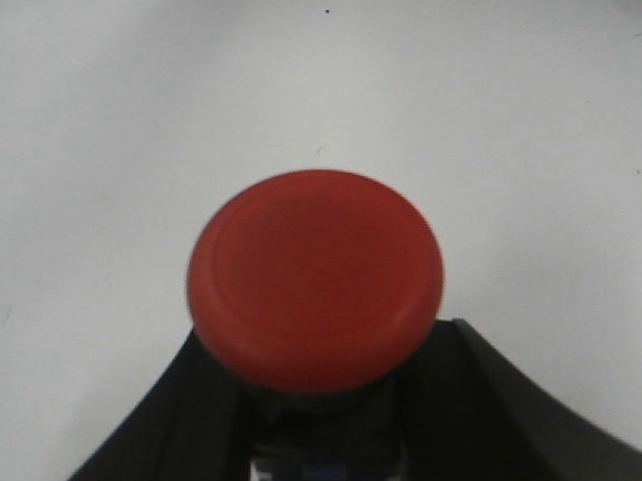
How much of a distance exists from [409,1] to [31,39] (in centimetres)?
17.5

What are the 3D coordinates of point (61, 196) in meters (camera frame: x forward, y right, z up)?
(0.189, -0.088, 0.015)

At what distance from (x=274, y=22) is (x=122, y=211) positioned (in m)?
0.12

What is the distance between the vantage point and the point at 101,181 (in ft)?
0.63

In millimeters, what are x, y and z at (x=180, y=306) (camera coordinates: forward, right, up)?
(158, -40, -19)

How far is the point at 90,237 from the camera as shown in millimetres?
177

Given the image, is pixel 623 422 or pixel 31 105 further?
pixel 31 105

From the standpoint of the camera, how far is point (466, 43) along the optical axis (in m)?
0.22

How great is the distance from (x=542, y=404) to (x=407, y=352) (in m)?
0.02

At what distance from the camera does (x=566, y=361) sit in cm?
13.7

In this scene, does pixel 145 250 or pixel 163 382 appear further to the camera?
pixel 145 250

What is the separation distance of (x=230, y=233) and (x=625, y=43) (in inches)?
7.97

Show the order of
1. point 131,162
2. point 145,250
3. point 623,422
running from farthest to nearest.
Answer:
point 131,162
point 145,250
point 623,422

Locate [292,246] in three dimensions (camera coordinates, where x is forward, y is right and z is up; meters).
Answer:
(0.079, -0.004, -0.001)

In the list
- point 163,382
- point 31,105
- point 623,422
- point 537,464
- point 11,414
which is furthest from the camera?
point 31,105

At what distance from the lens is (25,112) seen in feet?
0.72

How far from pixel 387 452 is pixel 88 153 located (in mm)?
160

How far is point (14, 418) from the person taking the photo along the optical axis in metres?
0.15

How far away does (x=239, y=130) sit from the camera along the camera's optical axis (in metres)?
0.20

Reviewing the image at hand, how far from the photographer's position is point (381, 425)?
9.1cm

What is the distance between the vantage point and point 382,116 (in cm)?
20.0

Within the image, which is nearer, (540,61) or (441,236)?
(441,236)

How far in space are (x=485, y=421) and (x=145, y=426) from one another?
1.96 inches
